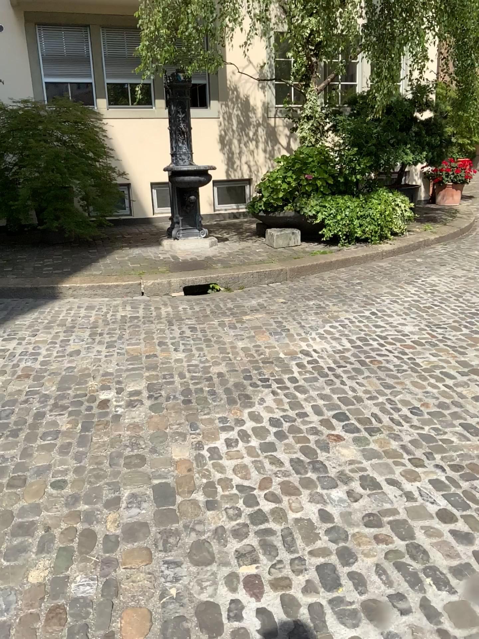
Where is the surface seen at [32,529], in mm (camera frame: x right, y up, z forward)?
(-761, -773, 1941)

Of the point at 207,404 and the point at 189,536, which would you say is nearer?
the point at 189,536

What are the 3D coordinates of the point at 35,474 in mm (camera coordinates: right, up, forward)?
(-879, -669, 2268)

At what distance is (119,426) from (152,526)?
80 cm

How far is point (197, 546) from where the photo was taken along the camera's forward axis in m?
1.84

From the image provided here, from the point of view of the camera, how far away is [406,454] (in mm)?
2365

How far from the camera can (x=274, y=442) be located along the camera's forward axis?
250 cm

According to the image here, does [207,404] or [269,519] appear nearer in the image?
[269,519]

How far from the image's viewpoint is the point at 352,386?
3041 millimetres

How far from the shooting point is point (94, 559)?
1.79 meters

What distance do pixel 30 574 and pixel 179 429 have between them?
102 centimetres

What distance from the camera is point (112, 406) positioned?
2.86 meters

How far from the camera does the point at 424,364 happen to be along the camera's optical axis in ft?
11.0

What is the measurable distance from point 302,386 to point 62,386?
4.62 feet

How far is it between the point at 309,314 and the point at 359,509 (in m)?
2.64

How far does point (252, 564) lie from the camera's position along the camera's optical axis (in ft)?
5.76

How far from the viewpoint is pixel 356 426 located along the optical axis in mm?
2605

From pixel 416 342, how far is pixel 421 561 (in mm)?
2202

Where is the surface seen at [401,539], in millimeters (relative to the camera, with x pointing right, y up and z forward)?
(566, -778, 1865)

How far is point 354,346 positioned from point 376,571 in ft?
6.86
